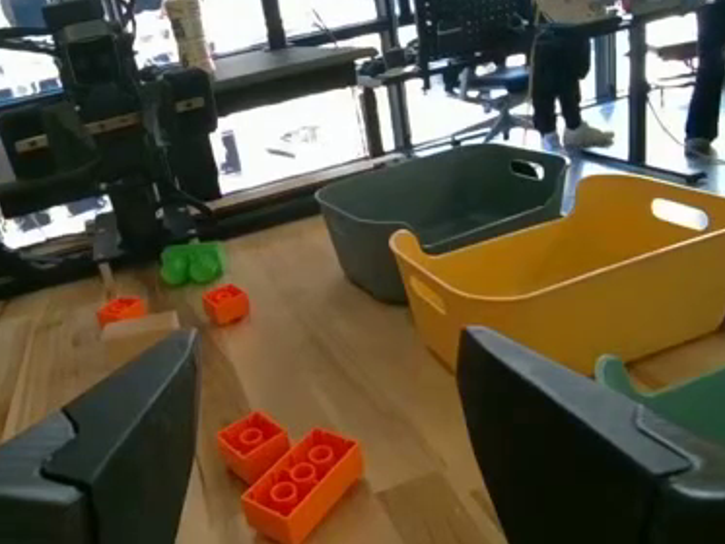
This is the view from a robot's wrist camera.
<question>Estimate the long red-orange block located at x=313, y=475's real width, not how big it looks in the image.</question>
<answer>3.6 centimetres.</answer>
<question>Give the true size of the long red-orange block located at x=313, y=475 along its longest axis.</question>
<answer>6.5 centimetres.</answer>
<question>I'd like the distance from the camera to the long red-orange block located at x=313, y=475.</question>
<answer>32.6 centimetres.</answer>
